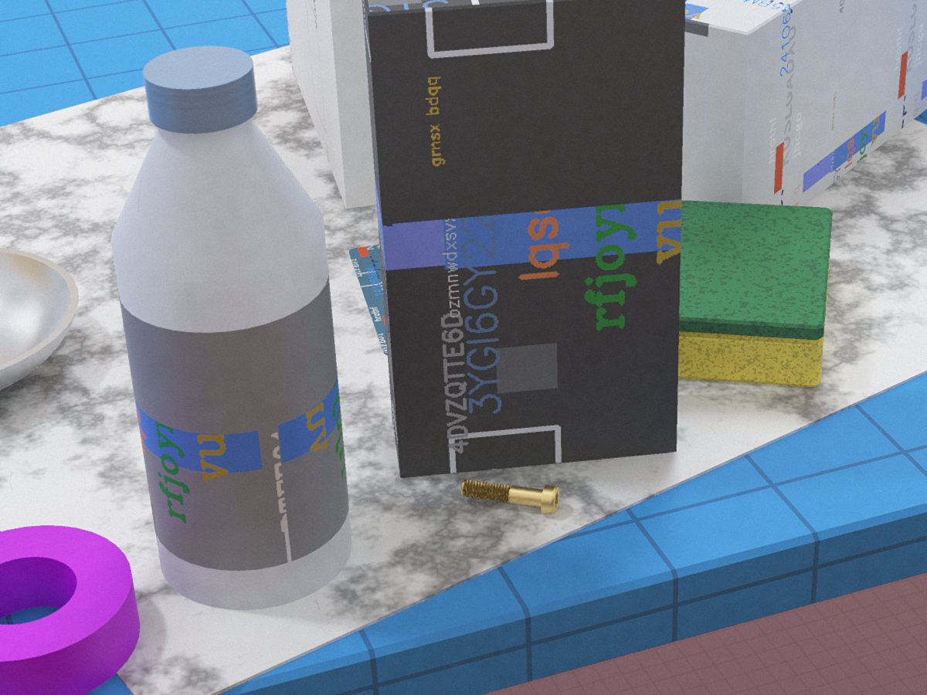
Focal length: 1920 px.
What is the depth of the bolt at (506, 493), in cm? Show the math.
Actual size: about 3.3 cm
Edges: (461, 488), (558, 500)
Size in the image = sqrt((558 - 461)^2 + (500 - 488)^2) = 98 px
Distance = focal length * actual size / size in the image = 1920 * 3.3 / 98 = 64.7 cm
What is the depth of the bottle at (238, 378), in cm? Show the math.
Actual size: about 17.0 cm
Edges: (190, 47), (272, 606)
Size in the image = sqrt((272 - 190)^2 + (606 - 47)^2) = 565 px
Distance = focal length * actual size / size in the image = 1920 * 17.0 / 565 = 57.8 cm
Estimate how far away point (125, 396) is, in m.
0.688
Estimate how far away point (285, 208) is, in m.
0.532
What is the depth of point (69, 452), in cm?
65.9
